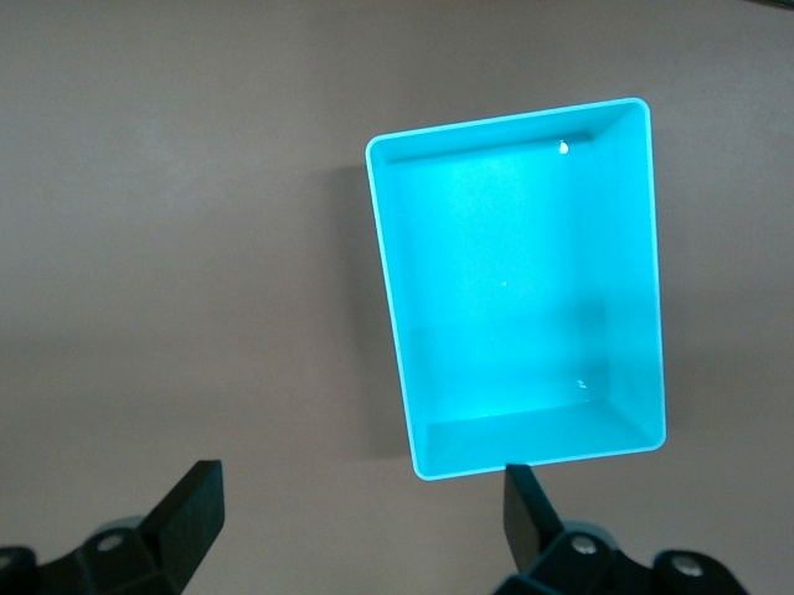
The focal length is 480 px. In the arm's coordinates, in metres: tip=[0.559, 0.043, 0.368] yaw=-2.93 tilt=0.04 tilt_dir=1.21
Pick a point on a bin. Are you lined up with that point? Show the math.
Bin: at (521, 286)
Going straight down, the gripper lands at: (391, 324)
Gap right in the image ≈ 0.136 m
Gap up in the image ≈ 0.019 m
Image right, in the arm's axes = (cos(yaw), sin(yaw)) = (cos(-2.93), sin(-2.93)) = (-0.978, -0.210)
Image up, in the arm's axes = (-sin(yaw), cos(yaw)) = (0.210, -0.978)
Move = gap right * image right + gap up * image up = 0.136 * (-0.978, -0.210) + 0.019 * (0.210, -0.978) = (-0.129, -0.047) m
Target = tip + move = (0.559, 0.043) + (-0.129, -0.047) = (0.430, -0.004) m
Length of the move = sqrt((-0.129)^2 + (-0.047)^2) = 0.137 m
Lined up (within 0.02 m)? 0.137 >= 0.02, so no
